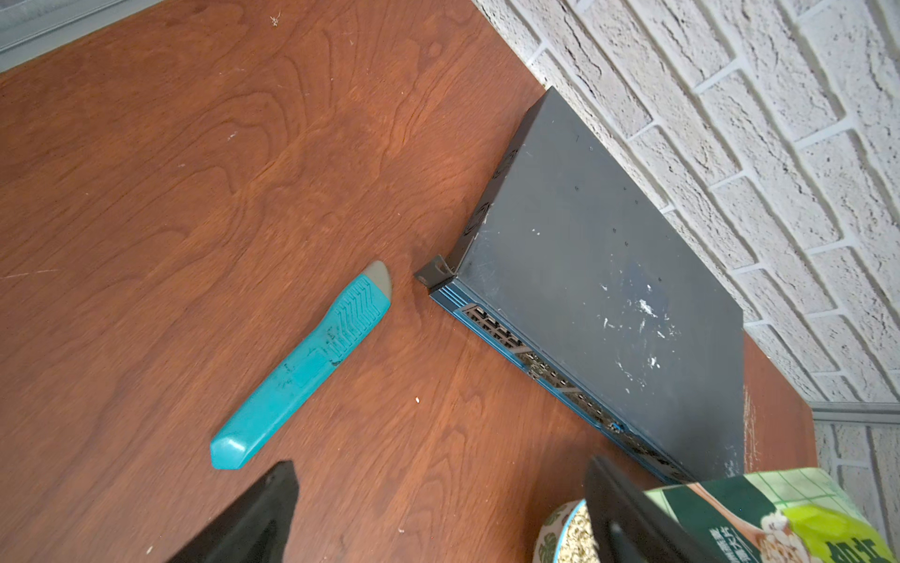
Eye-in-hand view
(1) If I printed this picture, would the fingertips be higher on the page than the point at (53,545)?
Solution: yes
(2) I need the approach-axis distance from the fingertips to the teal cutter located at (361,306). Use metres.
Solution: about 0.143 m
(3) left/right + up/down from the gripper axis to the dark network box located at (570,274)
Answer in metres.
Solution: 0.126 m to the right, 0.040 m down
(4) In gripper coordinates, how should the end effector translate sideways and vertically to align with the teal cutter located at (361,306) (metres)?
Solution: 0.061 m to the left, 0.029 m down
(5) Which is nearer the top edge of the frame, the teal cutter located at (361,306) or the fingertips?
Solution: the teal cutter located at (361,306)
